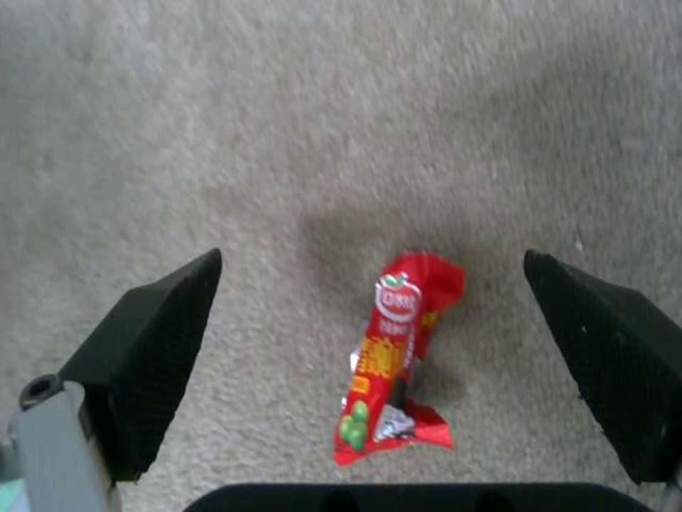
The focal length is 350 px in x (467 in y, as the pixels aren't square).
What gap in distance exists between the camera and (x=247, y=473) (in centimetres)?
17.5

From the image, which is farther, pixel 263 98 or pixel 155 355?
pixel 263 98

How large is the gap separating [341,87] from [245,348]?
115 millimetres

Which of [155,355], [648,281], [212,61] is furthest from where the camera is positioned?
[212,61]

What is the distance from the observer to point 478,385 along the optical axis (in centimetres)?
15.6

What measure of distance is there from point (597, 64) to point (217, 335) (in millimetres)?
212

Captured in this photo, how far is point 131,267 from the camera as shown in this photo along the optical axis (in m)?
0.202

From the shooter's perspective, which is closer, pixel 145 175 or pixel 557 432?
pixel 557 432

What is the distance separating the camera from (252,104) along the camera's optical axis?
0.636 ft

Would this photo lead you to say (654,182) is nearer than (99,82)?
Yes

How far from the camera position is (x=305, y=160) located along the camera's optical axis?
184 millimetres

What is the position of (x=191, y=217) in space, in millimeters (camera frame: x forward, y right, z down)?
(196, -86, -15)

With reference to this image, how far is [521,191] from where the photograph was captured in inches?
6.32

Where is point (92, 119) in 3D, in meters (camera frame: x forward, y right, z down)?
(0.216, -0.157, -0.063)

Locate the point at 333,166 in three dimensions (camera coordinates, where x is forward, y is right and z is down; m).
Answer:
(0.180, -0.004, -0.034)

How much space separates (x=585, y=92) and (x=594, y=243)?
5.3cm

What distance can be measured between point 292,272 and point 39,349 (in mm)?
166

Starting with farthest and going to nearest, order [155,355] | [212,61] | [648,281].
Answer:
1. [212,61]
2. [648,281]
3. [155,355]

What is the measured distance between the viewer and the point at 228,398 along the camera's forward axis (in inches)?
7.13

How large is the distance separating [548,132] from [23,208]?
309 millimetres

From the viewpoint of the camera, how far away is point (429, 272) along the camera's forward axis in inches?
6.07

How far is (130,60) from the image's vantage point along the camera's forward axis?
0.214 meters

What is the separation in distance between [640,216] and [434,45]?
0.111 metres
